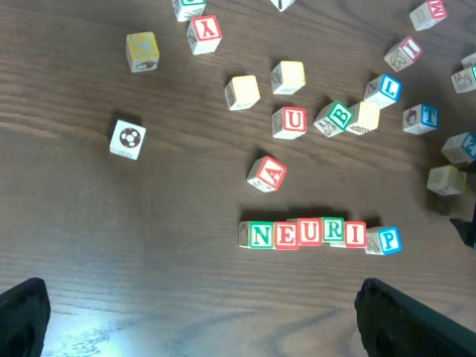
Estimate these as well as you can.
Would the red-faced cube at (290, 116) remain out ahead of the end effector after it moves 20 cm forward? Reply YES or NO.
YES
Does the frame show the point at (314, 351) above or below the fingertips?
below
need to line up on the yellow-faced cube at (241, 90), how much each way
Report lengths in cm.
4.7 to the right / 0.2 up
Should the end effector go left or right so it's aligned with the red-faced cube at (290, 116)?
right
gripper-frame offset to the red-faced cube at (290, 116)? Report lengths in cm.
10.8 to the right / 2.8 down / 31.2 forward
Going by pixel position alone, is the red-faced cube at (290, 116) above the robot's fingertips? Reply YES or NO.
YES
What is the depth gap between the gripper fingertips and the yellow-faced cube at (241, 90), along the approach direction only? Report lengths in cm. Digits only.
31.3
